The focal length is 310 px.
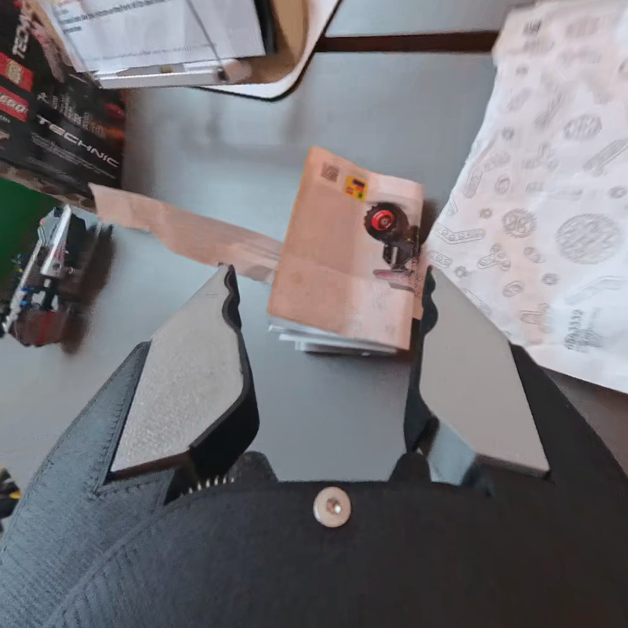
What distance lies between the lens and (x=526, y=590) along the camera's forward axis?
42mm

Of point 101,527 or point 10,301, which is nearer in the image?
point 101,527

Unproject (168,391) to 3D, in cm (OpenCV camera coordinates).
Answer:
(-3.4, 1.8, 7.7)

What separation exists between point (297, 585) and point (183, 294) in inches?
13.00

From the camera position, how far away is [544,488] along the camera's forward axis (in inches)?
2.20

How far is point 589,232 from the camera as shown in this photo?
6.58 inches

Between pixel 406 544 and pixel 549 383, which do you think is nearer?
pixel 406 544

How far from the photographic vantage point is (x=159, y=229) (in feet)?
0.785

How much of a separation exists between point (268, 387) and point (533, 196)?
24.3 cm

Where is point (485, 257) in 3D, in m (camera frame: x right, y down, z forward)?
(0.109, -0.036, 0.187)

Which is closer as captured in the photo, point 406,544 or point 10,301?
point 406,544

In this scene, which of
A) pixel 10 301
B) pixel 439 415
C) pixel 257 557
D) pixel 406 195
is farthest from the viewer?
pixel 10 301

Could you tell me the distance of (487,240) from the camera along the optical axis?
0.619ft

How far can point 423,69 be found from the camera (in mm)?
254

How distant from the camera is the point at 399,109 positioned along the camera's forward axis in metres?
0.259

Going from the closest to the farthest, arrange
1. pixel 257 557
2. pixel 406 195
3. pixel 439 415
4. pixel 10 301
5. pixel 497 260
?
pixel 257 557 → pixel 439 415 → pixel 497 260 → pixel 406 195 → pixel 10 301

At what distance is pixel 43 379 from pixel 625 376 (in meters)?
0.578

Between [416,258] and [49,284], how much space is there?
0.426 m

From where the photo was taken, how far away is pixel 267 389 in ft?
0.899

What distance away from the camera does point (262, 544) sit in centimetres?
4.8

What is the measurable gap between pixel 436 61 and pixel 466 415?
310 millimetres

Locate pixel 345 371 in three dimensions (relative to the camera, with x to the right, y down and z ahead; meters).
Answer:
(0.026, 0.044, 0.245)

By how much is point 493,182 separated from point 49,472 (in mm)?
251
